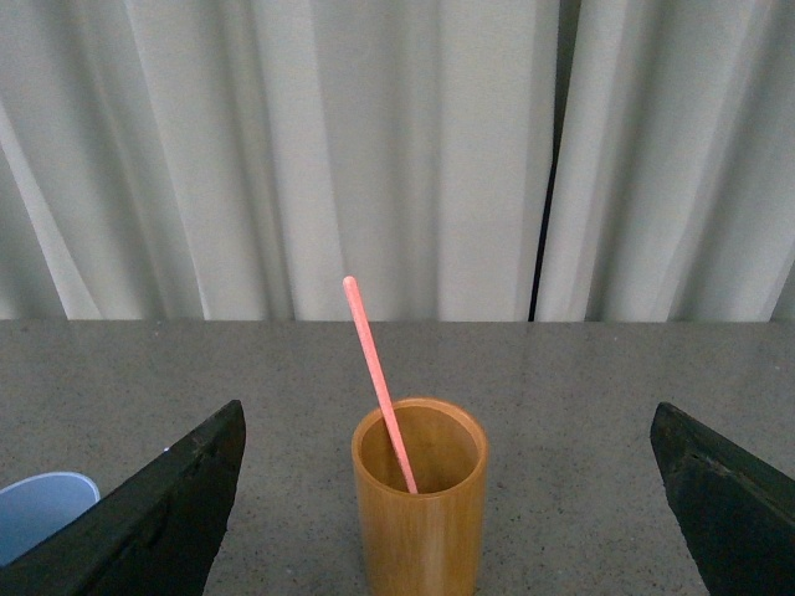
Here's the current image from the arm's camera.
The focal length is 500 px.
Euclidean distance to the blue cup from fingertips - 12.9 in
